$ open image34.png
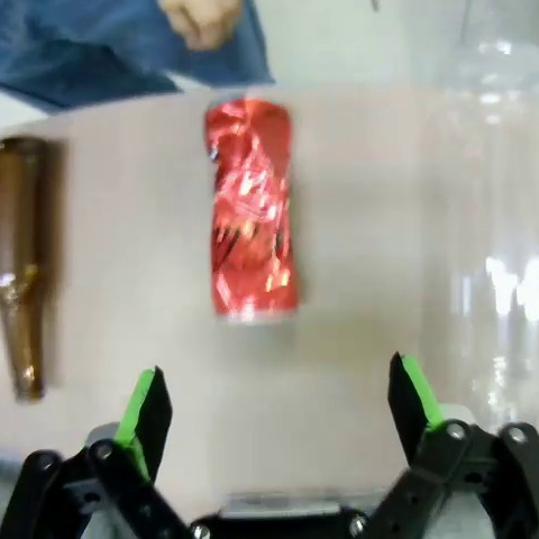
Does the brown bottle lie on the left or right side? Left.
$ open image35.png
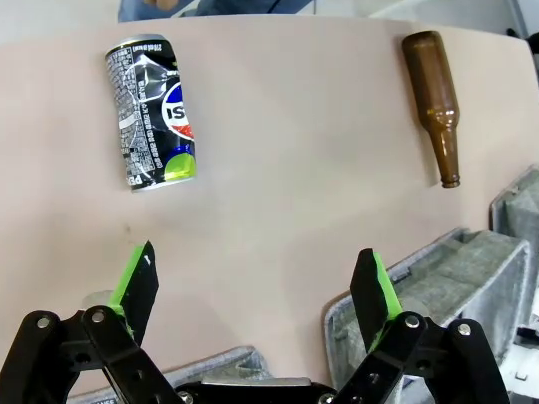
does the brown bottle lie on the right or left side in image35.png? Right.
